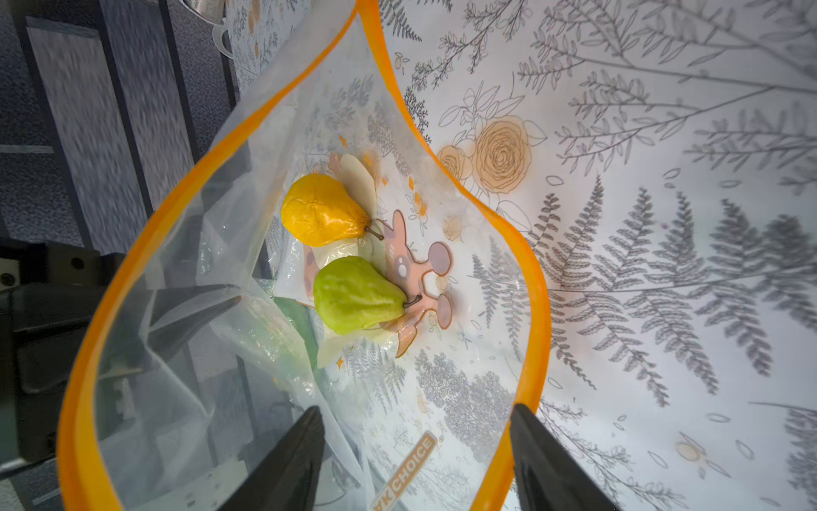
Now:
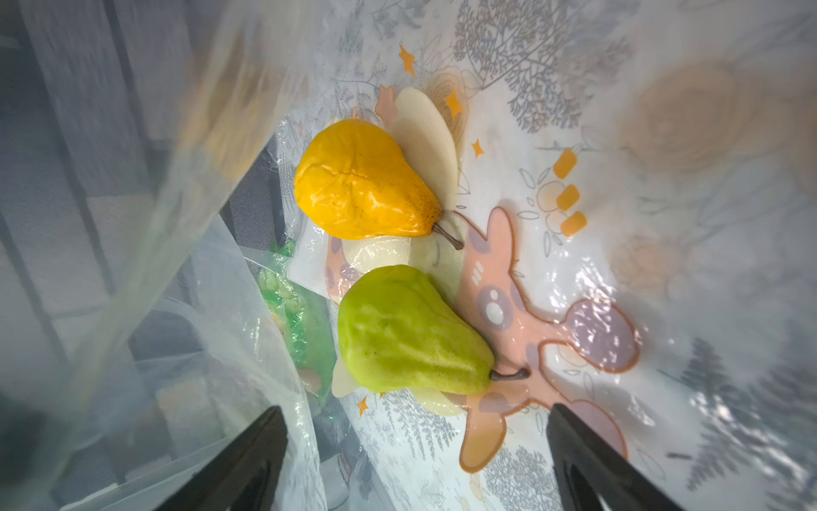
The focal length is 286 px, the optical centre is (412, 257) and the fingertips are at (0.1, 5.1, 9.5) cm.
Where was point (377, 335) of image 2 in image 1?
[336, 291]
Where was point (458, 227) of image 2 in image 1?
[379, 227]
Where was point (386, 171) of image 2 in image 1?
[334, 199]
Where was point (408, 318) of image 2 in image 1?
[354, 280]
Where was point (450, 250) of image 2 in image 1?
[378, 242]
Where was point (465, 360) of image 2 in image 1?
[387, 298]
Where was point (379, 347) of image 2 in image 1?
[338, 298]
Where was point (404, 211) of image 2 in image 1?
[347, 220]
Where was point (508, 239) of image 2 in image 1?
[403, 228]
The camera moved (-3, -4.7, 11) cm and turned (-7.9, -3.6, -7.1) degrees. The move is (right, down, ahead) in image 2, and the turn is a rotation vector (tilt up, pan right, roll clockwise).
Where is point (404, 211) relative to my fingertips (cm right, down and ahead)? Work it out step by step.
Match in image 1: (347, 220)
Lens distortion: small, but non-square pixels can throw off triangulation
Estimated depth ≈ 15.6 cm
Right of the camera = (x - centre x) × depth / focal length = (404 - 412) × 15.6 / 286 = -0.4 cm
Down from the camera = (y - centre y) × depth / focal length = (211 - 257) × 15.6 / 286 = -2.5 cm
From the fingertips = (right, down, depth) - fingertips = (-0.4, -2.5, 15.6) - (0.1, 5.1, 9.5) = (-0.5, -7.6, 6.1) cm
Between the fingers? no
